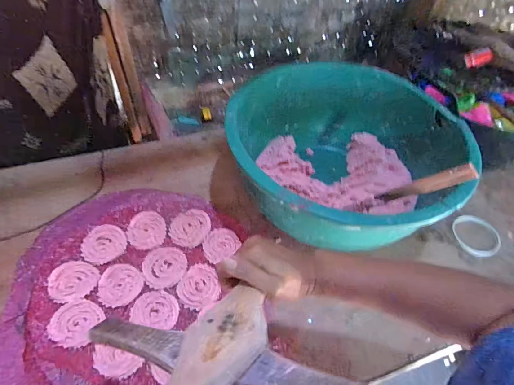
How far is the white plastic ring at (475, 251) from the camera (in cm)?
68.4
